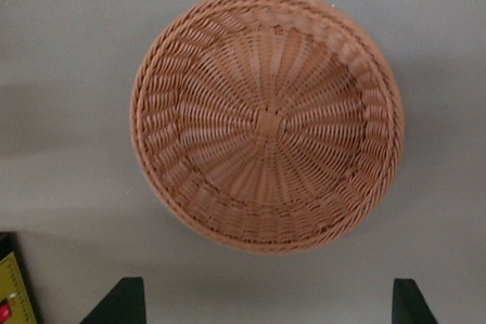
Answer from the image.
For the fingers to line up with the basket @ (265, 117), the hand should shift 0.030 meters to the left.
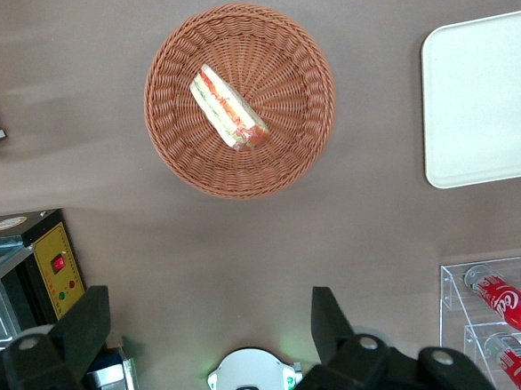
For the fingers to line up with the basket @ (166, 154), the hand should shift 0.101 meters to the left.
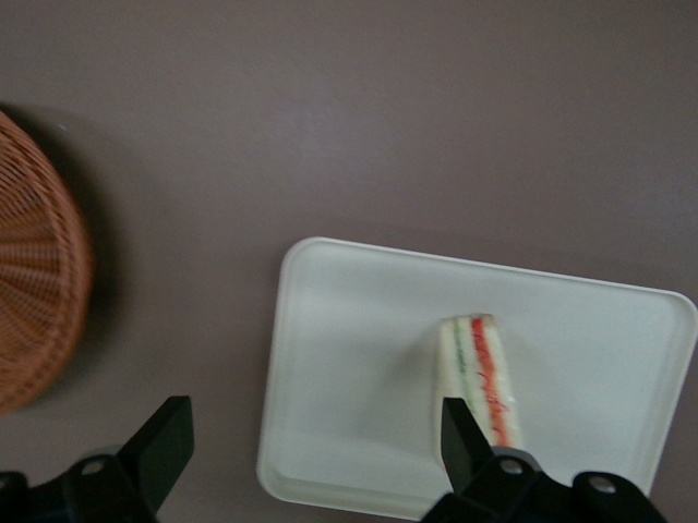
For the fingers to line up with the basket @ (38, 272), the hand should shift 0.268 meters to the left.
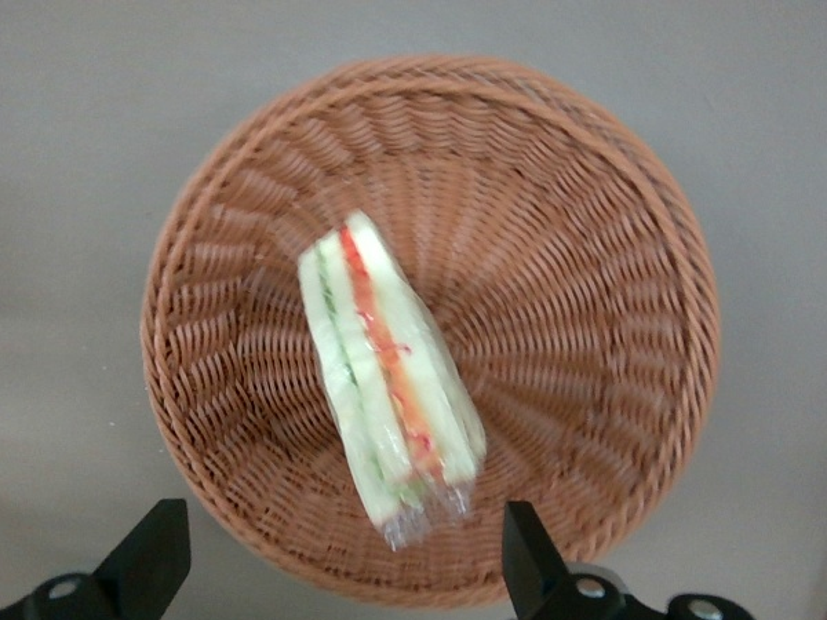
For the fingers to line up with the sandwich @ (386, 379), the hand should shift 0.011 meters to the right.
